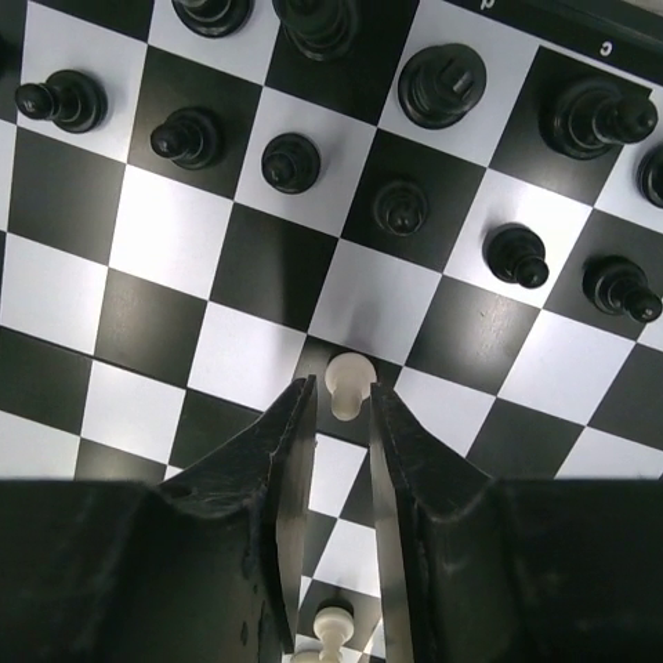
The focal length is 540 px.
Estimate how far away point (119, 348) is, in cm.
17.2
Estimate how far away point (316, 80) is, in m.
0.139
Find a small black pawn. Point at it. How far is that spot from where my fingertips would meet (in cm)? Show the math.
Where the fingertips would meet: at (340, 396), depth ~ 14.9 cm
Small black pawn: at (69, 100), depth ~ 13.5 cm
Forward = object depth - fingertip depth = 13.5 - 14.9 = -1.4 cm
Right of the fingertips ~ -6.8 cm
Down from the fingertips ~ -7.6 cm
Total distance = sqrt(forward**2 + right**2 + down**2) = sqrt((-1.4)**2 + (-6.8)**2 + (-7.6)**2) = 10.3 cm
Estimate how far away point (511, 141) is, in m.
0.142
